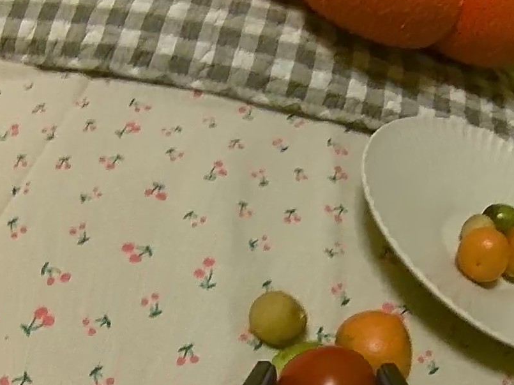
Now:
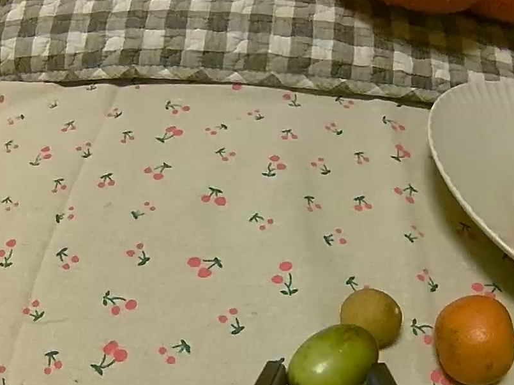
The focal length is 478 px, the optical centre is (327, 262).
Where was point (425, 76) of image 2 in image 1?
[376, 105]
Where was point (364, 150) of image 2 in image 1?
[304, 168]
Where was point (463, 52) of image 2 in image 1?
[418, 87]
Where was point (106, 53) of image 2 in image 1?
[84, 46]
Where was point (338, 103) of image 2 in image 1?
[289, 121]
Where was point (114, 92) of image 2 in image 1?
[86, 83]
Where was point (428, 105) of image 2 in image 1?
[371, 132]
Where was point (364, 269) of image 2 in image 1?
[281, 275]
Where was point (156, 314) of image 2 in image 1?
[85, 289]
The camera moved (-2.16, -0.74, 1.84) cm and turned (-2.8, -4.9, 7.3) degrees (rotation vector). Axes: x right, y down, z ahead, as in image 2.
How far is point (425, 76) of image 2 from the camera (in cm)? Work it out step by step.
In image 1: (376, 105)
Lens distortion: too large to triangulate
Estimated depth: about 33.5 cm
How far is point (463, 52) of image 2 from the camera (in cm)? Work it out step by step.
In image 1: (418, 87)
Lens distortion: too large to triangulate
Estimated depth: about 34.9 cm
